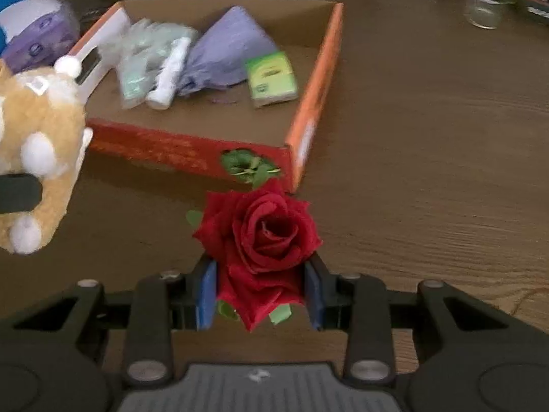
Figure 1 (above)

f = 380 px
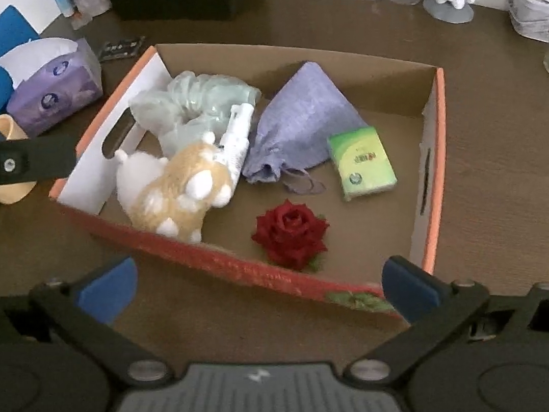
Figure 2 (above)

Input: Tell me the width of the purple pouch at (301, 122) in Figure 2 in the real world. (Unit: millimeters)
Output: It measures about 77 mm.
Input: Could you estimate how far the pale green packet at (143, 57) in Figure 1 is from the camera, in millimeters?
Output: 454 mm from the camera.
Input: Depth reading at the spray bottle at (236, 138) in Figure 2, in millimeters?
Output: About 365 mm.
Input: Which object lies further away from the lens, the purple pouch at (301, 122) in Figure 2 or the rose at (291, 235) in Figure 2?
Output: That would be the purple pouch.
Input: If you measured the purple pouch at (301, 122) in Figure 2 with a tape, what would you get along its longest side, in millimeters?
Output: 130 mm end to end.
